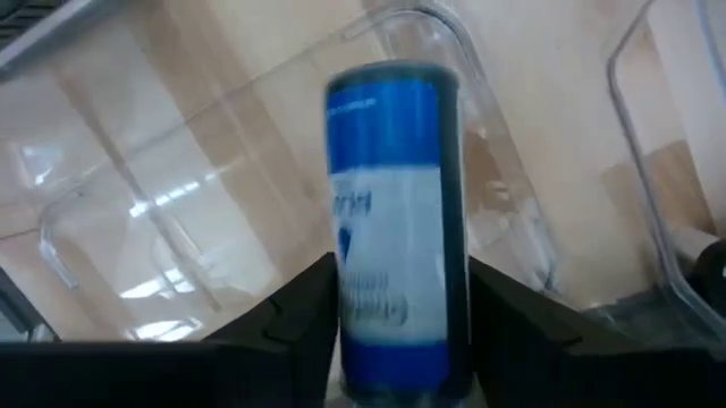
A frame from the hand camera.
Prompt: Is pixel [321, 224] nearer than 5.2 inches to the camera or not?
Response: No.

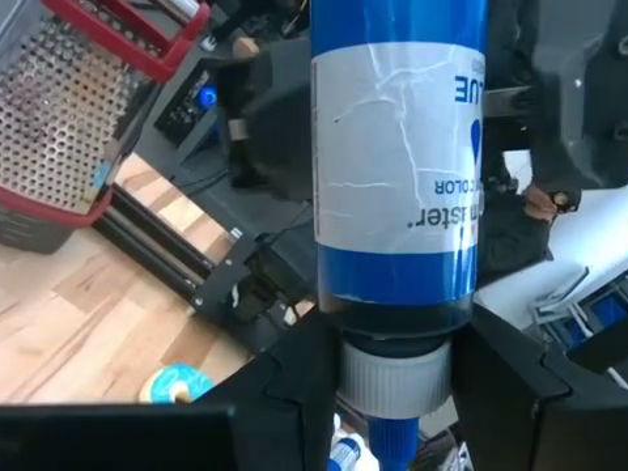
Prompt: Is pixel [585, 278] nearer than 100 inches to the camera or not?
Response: No.

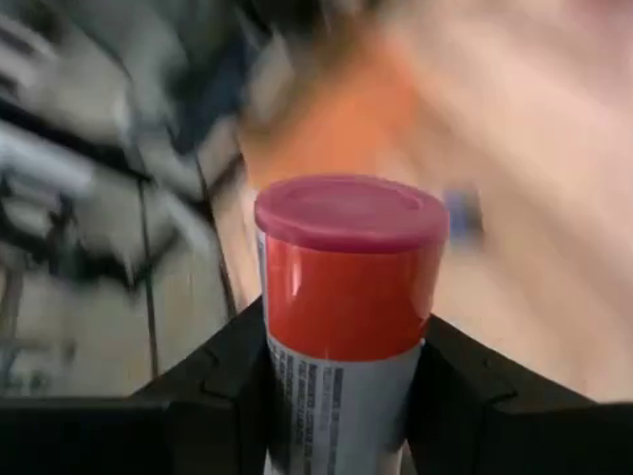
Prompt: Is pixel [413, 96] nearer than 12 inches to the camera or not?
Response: No.

